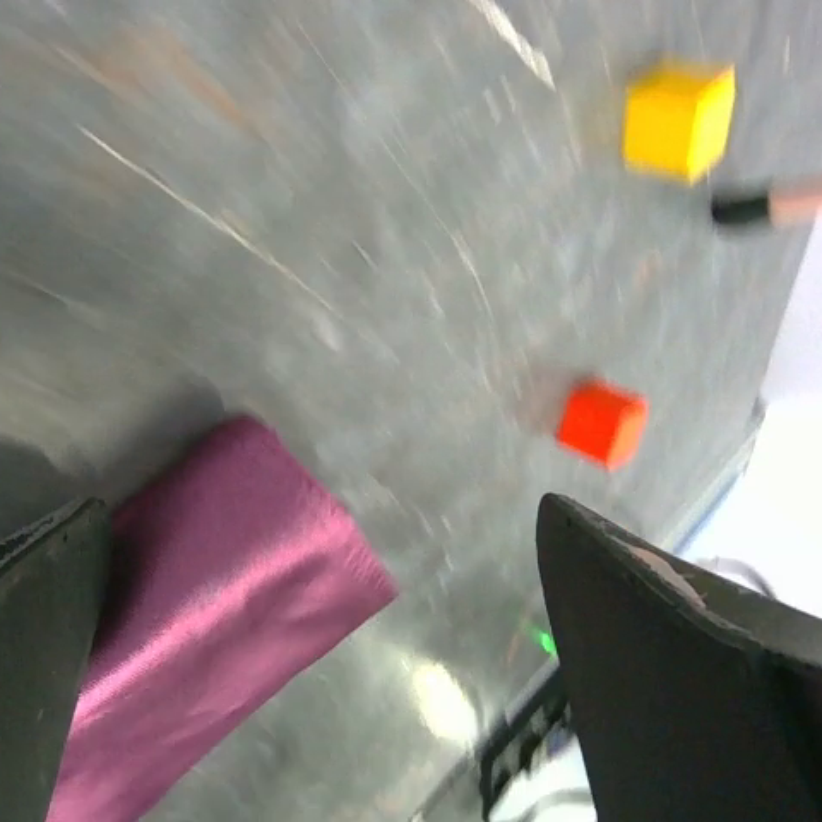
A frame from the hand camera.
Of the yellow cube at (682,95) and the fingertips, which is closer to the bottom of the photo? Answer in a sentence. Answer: The fingertips are closer to the bottom edge than the yellow cube at (682,95).
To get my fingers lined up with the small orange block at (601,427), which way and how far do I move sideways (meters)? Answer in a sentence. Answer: Centering the tool tip on the small orange block at (601,427) calls for a sideways translation of 0.117 m to the right.
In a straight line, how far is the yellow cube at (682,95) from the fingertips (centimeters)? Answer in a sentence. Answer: The gap between the jaw tips and the yellow cube at (682,95) is about 18.9 cm.
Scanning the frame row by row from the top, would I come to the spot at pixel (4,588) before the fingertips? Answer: No.
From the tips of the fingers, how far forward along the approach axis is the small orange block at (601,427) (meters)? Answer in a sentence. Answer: Looking down the gripper's axis, the fingertips are behind the small orange block at (601,427) by 0.111 m.
